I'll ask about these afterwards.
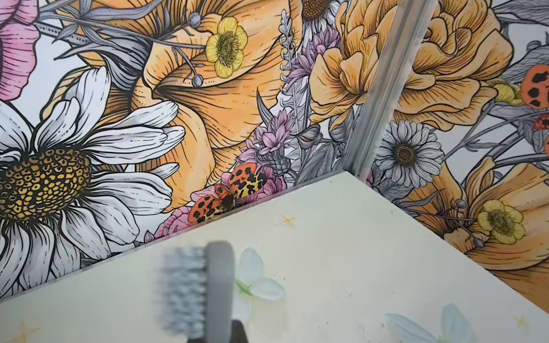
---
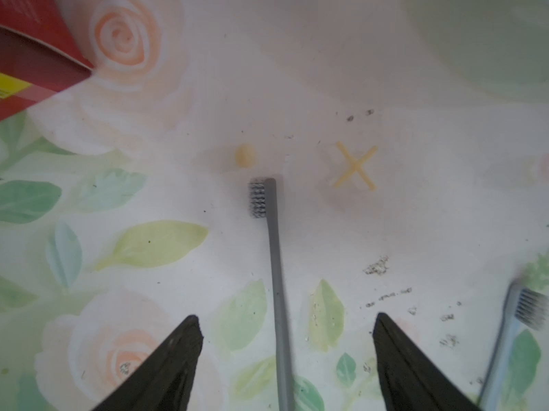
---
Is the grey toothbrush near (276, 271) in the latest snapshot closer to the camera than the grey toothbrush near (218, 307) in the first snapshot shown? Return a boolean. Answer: false
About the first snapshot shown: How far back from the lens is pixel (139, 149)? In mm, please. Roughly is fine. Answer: 355 mm
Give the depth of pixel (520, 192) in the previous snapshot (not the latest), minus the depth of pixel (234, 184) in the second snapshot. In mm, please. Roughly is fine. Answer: 403 mm
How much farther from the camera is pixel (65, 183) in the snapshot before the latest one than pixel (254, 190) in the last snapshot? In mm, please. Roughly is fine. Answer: 181 mm
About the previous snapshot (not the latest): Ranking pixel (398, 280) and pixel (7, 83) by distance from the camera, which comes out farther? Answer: pixel (398, 280)
